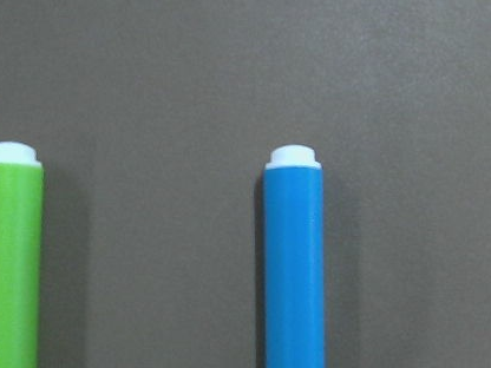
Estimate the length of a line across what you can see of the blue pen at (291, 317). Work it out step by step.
Physical span ≈ 1.5 cm
Edge pixels: (265, 318), (322, 317)
Span in pixels = √((322 − 265)² + (318 − 317)²) = 57 px
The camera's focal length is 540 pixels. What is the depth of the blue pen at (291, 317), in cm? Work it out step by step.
Distance from the camera = focal length × physical span ÷ span in pixels = 540 × 1.5 ÷ 57 = 14.2 cm
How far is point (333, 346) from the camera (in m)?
0.155
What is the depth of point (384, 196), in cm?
15.8
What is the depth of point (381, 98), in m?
0.159
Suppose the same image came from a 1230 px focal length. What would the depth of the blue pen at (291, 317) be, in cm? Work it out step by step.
Distance from the camera = focal length × physical span ÷ span in pixels = 1230 × 1.5 ÷ 57 = 32.4 cm
